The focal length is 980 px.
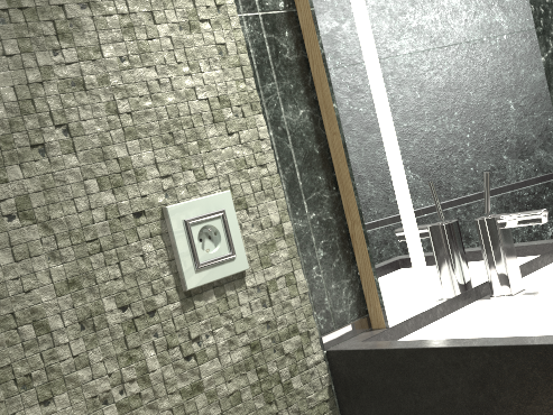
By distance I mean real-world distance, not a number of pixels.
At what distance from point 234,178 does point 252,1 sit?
0.31 meters

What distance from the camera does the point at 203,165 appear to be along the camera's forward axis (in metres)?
1.56

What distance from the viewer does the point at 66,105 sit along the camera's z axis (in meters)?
1.42

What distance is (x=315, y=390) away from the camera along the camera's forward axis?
65.2 inches

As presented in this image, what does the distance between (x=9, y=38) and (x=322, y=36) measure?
539mm

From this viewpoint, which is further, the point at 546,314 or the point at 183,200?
the point at 546,314

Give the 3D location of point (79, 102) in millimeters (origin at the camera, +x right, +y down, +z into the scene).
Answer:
(-269, -147, 1433)

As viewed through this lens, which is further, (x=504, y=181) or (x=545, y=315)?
(x=504, y=181)

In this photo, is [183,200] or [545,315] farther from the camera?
[545,315]

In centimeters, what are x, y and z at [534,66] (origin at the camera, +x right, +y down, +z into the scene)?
(57, -31, 212)

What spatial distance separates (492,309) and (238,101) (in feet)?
1.98

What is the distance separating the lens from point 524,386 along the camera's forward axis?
4.54 feet

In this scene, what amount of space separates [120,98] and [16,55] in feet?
0.52

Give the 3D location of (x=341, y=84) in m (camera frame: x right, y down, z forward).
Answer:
(0.11, -0.21, 1.71)

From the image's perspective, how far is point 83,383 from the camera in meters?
1.39

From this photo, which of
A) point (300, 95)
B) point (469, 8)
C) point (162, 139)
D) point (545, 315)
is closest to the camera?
point (162, 139)

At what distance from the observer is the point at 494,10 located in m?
2.04

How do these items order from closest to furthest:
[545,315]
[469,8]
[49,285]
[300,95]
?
1. [49,285]
2. [300,95]
3. [545,315]
4. [469,8]

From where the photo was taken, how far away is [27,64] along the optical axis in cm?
139

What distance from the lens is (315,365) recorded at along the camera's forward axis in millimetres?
1663

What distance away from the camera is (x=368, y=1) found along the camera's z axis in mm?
1781

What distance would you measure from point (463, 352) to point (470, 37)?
2.55 feet

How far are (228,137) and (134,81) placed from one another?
0.60 ft
